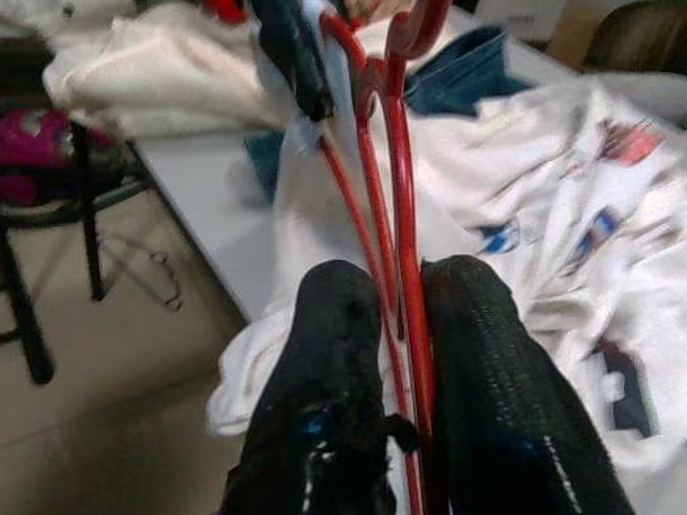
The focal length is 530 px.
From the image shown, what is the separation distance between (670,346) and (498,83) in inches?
11.86

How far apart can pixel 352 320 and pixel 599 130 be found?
378mm

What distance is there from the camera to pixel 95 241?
1154 mm

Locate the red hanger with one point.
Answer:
(393, 178)

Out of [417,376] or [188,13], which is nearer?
[417,376]

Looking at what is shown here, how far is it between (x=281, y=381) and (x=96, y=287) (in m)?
1.262

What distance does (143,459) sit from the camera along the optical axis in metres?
0.952

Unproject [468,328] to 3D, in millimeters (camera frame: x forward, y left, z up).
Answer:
(70, -17, -9)

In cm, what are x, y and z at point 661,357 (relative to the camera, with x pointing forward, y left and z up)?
(30.0, -18.7, -5.8)

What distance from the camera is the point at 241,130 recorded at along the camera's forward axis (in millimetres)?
487

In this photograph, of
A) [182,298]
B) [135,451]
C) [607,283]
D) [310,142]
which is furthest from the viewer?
[182,298]

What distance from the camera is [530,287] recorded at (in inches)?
11.69

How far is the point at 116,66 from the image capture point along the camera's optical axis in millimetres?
473

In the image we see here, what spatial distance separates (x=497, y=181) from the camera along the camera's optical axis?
336 mm

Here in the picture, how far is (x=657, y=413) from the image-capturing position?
0.274m

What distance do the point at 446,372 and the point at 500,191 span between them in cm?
28.4

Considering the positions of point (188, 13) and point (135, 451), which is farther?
point (135, 451)

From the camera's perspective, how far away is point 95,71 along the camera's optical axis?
465 millimetres
